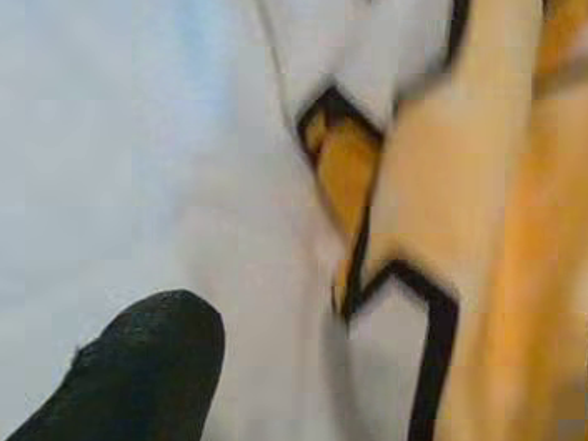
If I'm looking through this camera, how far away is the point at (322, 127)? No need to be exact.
From the viewpoint of this photo, the point at (322, 127) is 0.21 metres away.
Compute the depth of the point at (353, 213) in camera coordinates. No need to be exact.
The point at (353, 213) appears at a camera distance of 0.19 metres.
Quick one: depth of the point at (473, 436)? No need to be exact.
The camera sees the point at (473, 436) at a depth of 0.12 metres.
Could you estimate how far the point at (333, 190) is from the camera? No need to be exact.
The camera depth at the point at (333, 190) is 0.20 metres.
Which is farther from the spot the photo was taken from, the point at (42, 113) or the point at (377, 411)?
Of the two, the point at (42, 113) and the point at (377, 411), the farther is the point at (42, 113).
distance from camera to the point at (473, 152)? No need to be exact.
The point at (473, 152) is at a depth of 0.15 metres.
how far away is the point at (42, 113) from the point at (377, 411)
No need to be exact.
As the crow flies, the point at (377, 411) to the point at (42, 113) is 0.13 metres.
